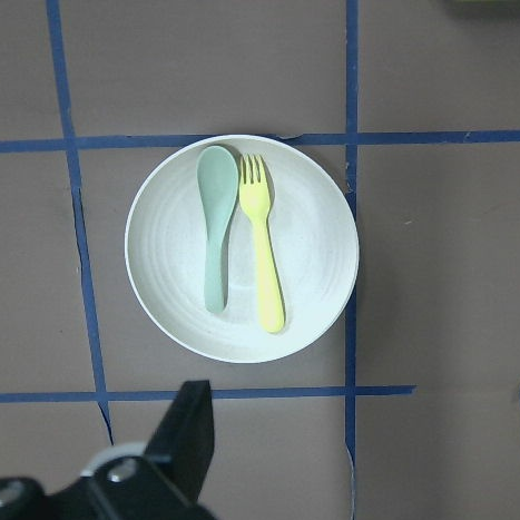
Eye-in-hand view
> The fork, left or right of the fingertips, and how much? A rough figure will do. Don't use digits.
seventy-seven millimetres to the left
> Determine the axial distance between the fingertips and the fork. A rough figure will do. Don't use digits.
two hundred ninety-eight millimetres
> How far must the arm move sideways so the gripper is aligned with the plate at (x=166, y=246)? A rough figure will do. Don't use digits.
one hundred sixty-one millimetres to the left
> How deep is the plate relative to the fingertips, in the gripper's pointing direction? A rough figure will do. Don't use digits.
two hundred ninety-seven millimetres
